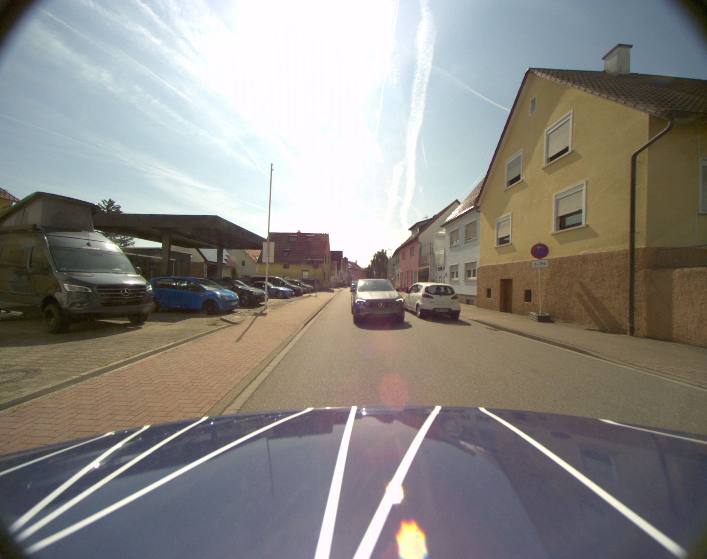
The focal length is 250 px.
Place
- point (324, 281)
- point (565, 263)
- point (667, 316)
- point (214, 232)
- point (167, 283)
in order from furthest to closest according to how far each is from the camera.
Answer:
point (324, 281), point (214, 232), point (167, 283), point (565, 263), point (667, 316)

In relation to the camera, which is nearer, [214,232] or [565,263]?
[565,263]

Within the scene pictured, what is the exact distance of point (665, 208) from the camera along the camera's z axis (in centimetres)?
634

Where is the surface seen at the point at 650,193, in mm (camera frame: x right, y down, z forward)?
(7582, -2273, 6355)

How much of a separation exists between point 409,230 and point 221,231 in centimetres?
2454

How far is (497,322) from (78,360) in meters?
12.3

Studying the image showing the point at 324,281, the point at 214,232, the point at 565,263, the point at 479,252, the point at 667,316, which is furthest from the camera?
the point at 324,281

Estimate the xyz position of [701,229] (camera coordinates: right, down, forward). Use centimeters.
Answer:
(892, -135, 639)

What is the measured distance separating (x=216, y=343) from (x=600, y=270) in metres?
11.2

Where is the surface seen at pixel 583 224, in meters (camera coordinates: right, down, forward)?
(7.86, -1.97, 8.53)

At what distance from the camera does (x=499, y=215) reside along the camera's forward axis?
41.6 feet

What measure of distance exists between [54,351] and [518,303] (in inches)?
588

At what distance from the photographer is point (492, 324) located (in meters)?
9.58

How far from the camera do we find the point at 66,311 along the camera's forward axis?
18.6 feet

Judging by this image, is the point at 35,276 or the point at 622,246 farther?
the point at 622,246

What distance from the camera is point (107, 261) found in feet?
24.3

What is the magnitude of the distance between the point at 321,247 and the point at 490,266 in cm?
2815

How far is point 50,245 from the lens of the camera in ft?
21.5

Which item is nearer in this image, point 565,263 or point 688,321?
point 688,321

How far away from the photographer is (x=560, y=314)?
29.3 feet

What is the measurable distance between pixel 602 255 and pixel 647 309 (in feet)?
6.21

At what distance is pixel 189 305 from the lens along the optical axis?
920 cm

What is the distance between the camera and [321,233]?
131 feet
